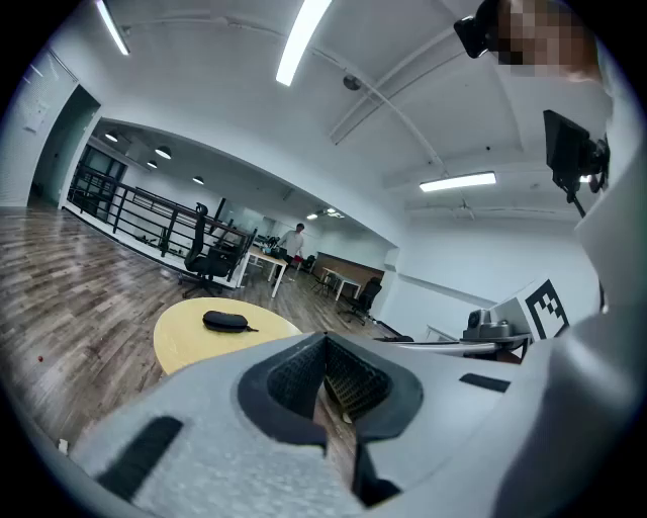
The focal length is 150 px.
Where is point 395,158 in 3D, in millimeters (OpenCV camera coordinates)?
(1419, -1978, 2563)

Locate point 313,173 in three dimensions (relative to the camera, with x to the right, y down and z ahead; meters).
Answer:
(-0.199, -1.611, 2.701)

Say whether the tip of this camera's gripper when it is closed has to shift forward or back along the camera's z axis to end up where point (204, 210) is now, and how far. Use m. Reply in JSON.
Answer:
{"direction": "forward", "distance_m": 1.518}

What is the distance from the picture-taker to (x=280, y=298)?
3002 millimetres

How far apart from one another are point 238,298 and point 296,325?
1014 mm

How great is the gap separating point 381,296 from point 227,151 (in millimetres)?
4711

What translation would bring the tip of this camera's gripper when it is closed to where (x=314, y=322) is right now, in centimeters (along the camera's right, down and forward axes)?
(-17.4, 108.4, 245.5)

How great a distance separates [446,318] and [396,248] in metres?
2.166

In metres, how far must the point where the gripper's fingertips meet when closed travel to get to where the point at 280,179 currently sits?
2.924

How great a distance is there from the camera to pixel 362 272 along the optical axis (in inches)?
191.41

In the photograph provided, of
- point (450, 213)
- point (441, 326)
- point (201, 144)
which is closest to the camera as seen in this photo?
point (201, 144)

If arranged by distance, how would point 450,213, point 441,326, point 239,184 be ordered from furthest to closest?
point 239,184 → point 450,213 → point 441,326

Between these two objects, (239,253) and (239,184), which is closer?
(239,253)

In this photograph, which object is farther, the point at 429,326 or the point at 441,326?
the point at 441,326

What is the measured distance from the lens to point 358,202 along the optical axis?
3.203m

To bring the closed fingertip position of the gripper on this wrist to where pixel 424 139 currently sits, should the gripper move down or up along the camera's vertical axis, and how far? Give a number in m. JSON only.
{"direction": "up", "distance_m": 1.847}

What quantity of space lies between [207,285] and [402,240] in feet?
14.565

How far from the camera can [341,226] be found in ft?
19.832

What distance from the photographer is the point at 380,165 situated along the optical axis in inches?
118.00

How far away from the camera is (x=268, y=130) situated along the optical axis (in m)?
2.219

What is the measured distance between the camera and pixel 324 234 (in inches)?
237.20

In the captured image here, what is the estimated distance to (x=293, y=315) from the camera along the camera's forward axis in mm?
2526

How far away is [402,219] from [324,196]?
2414mm

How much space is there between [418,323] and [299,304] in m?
2.660

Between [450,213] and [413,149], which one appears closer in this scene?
[413,149]

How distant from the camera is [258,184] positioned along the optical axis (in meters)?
4.886

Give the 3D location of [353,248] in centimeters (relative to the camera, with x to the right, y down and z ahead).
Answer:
(110.3, -35.5, 573.8)
